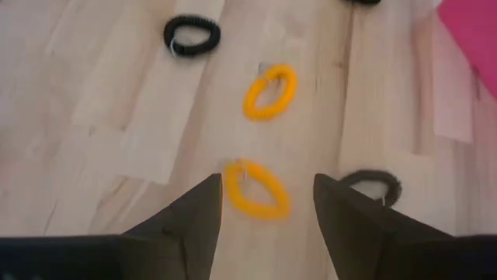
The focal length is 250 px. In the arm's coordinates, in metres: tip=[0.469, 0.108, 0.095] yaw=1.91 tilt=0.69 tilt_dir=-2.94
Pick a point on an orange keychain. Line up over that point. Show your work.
Orange keychain: at (282, 71)
Going straight down, the gripper lands at: (245, 203)
Gap right in the image ≈ 0.035 m
Gap up in the image ≈ 0.123 m
Image right, in the arm's axes = (cos(yaw), sin(yaw)) = (cos(1.91), sin(1.91)) = (-0.333, 0.943)
Image up, in the arm's axes = (-sin(yaw), cos(yaw)) = (-0.943, -0.333)
Move = gap right · image right + gap up · image up = 0.035 · (-0.333, 0.943) + 0.123 · (-0.943, -0.333) = (-0.128, -0.008) m
Goal = tip + move = (0.469, 0.108) + (-0.128, -0.008) = (0.341, 0.100) m
Length of the move = √((-0.128)² + (-0.008)²) = 0.128 m
Lined up before moving (within 0.02 m)? 0.128 ≥ 0.02, so no
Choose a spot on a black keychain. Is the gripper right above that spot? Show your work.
Black keychain: at (192, 20)
Going straight down, the gripper lands at: (245, 203)
Gap right in the image ≈ -0.053 m
Gap up in the image ≈ 0.170 m
Image right, in the arm's axes = (cos(yaw), sin(yaw)) = (cos(1.91), sin(1.91)) = (-0.333, 0.943)
Image up, in the arm's axes = (-sin(yaw), cos(yaw)) = (-0.943, -0.333)
Move = gap right · image right + gap up · image up = -0.053 · (-0.333, 0.943) + 0.170 · (-0.943, -0.333) = (-0.143, -0.107) m
Goal = tip + move = (0.469, 0.108) + (-0.143, -0.107) = (0.326, 0.001) m
Length of the move = √((-0.143)² + (-0.107)²) = 0.179 m
Lined up (within 0.02 m)? 0.179 ≥ 0.02, so no
